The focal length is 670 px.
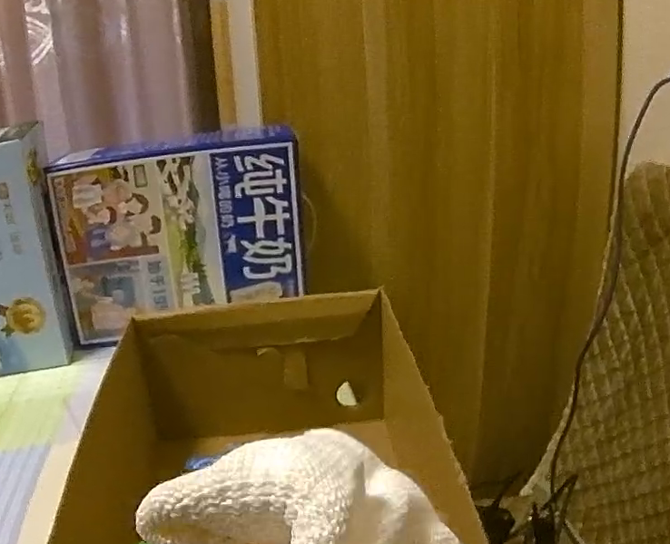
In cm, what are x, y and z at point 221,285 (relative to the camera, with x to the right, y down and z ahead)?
(-13.0, 1.4, 77.8)

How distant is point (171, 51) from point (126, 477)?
128.0 centimetres

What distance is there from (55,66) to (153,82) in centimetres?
23.8

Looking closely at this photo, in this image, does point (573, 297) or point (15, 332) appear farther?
point (573, 297)

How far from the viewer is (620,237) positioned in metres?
0.847

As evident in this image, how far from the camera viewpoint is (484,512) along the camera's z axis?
823 mm

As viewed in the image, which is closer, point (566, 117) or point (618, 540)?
point (618, 540)

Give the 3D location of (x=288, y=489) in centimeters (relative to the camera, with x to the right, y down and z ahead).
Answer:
(-0.8, 3.9, 11.7)

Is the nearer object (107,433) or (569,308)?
(107,433)

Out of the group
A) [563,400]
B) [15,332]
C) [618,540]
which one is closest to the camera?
[15,332]

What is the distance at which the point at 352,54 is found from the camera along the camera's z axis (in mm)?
816

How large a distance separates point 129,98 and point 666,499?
1414mm

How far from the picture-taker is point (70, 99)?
58.53 inches

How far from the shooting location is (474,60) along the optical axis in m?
0.851

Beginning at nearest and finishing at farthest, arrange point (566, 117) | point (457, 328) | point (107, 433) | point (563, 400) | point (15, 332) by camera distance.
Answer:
point (107, 433), point (15, 332), point (566, 117), point (457, 328), point (563, 400)

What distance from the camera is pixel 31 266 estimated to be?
69.8 cm

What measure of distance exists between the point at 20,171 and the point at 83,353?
23.8cm

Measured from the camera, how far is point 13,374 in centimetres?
73.3

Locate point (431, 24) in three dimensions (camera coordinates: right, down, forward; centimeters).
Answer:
(12.2, -32.0, 82.3)

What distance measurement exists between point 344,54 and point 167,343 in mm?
443

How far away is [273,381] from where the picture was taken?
582 millimetres

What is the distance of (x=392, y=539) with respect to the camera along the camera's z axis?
0.117 m

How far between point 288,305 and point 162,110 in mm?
1168
